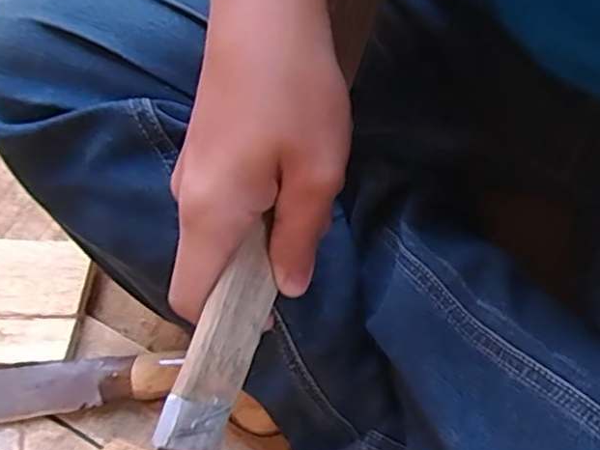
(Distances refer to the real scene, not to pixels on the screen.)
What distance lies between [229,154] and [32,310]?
1.066 ft

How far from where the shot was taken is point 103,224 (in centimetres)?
34.0

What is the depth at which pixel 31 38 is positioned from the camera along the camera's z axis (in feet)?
1.117

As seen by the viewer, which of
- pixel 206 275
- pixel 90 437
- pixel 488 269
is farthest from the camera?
pixel 90 437

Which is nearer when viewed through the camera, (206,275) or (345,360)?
(206,275)

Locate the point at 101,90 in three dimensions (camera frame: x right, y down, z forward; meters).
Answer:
(-0.096, -0.067, 0.329)

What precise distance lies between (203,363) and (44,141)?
0.170 m

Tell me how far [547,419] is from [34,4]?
323mm

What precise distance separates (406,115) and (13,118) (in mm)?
210

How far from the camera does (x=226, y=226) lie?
0.232 meters

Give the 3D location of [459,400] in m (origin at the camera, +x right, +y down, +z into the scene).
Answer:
(0.073, 0.081, 0.265)

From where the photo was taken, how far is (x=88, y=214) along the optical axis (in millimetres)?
342

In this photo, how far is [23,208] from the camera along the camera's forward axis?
556 millimetres

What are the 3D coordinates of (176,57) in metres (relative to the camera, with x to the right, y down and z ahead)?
(-0.061, -0.085, 0.332)

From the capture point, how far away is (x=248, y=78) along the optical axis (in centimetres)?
22.6

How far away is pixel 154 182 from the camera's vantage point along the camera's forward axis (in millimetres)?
324

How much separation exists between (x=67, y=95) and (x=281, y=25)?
155 millimetres

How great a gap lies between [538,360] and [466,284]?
0.064 m

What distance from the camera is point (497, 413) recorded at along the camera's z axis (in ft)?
0.819

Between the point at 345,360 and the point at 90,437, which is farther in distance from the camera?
the point at 90,437

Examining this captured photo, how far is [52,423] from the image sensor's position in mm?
455

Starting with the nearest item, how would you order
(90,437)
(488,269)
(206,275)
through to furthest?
(206,275) → (488,269) → (90,437)

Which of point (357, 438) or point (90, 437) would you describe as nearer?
point (357, 438)
